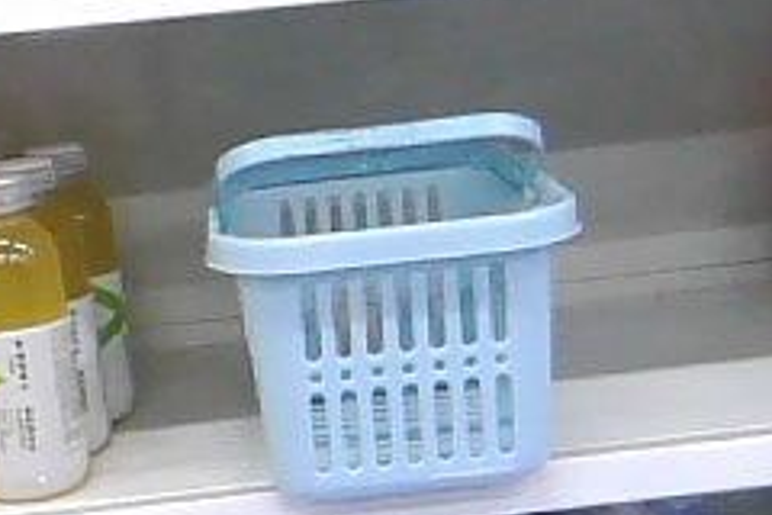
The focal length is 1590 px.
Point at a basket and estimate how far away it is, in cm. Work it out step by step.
Position in the image: (413, 371)
Edge pixels: (381, 127), (421, 489)
Span in the image = √((421 − 381)² + (489 − 127)²) = 364 px
True span ≈ 19.3 cm
Distance = focal length × true span / span in the image = 1590 × 19.3 / 364 = 84.3 cm
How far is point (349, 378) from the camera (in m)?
0.831
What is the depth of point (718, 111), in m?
1.212
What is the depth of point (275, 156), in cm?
80.9
